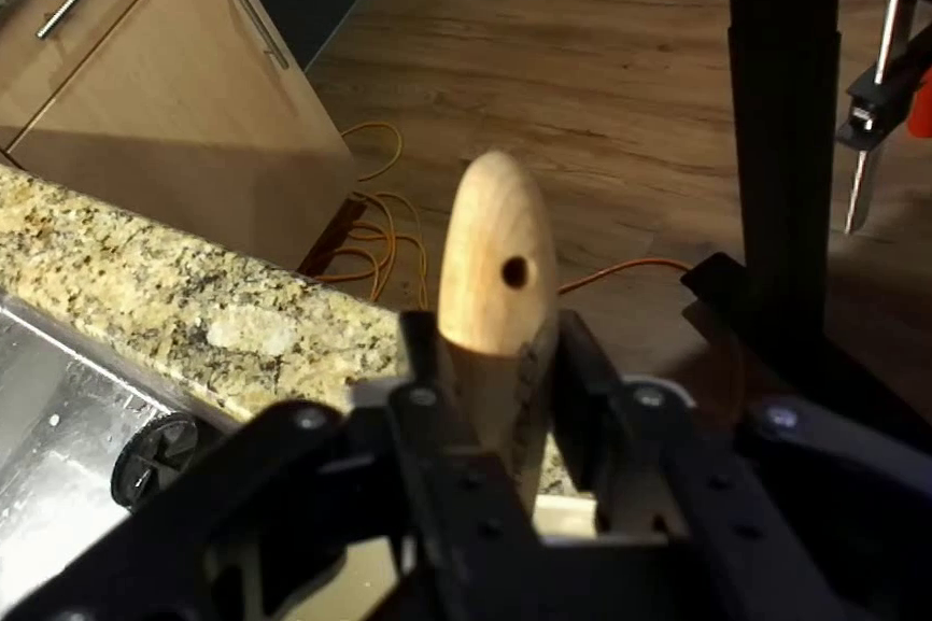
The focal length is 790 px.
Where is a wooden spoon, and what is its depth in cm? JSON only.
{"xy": [495, 241], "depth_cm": 14.9}
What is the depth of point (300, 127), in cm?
144.2
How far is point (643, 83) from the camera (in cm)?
156.8
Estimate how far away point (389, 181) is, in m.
1.702
